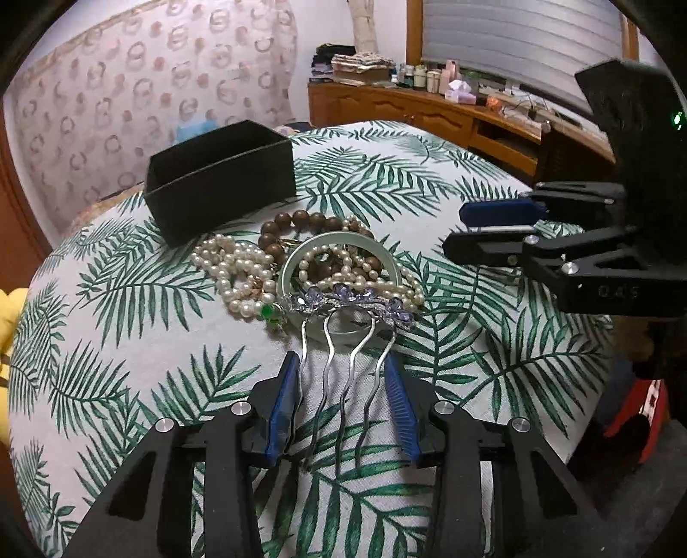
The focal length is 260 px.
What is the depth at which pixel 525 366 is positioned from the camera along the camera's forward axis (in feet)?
0.418

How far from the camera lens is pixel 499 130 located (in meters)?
0.927

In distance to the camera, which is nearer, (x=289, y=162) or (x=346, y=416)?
(x=346, y=416)

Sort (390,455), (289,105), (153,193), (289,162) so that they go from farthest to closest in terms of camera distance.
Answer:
1. (289,105)
2. (289,162)
3. (153,193)
4. (390,455)

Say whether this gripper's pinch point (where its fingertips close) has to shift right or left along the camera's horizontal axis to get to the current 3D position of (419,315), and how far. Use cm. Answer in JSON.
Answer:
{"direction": "right", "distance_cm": 4.5}

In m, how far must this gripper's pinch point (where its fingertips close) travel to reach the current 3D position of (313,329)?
0.023

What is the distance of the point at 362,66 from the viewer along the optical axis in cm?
121.5

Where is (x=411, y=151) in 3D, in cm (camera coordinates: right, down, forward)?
(9.1, -19.0, 31.2)

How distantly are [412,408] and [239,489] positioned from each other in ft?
0.194

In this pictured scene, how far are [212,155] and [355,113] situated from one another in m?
1.670

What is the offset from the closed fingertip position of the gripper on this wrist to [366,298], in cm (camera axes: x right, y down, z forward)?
(1.2, -3.1, -0.1)

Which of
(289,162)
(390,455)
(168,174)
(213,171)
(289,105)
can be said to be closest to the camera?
(390,455)

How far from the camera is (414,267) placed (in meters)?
0.176

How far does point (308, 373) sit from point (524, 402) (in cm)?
12.3

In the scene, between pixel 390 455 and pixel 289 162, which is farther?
pixel 289 162

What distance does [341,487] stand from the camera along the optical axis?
0.308ft

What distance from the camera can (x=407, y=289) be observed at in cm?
14.1

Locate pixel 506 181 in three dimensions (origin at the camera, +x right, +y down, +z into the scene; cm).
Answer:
(21.6, -14.6, 27.9)

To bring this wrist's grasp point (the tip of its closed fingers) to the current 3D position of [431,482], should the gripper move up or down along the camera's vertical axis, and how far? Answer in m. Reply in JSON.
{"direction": "down", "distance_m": 0.052}

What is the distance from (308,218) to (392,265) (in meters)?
0.080

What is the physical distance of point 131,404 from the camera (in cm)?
10.8

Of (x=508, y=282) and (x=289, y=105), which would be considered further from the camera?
(x=289, y=105)

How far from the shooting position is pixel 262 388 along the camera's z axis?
89 millimetres

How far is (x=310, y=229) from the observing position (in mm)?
200

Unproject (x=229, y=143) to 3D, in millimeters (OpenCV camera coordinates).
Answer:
(-136, -177, 257)

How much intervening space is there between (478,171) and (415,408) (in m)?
0.324

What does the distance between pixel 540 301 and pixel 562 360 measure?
0.163ft
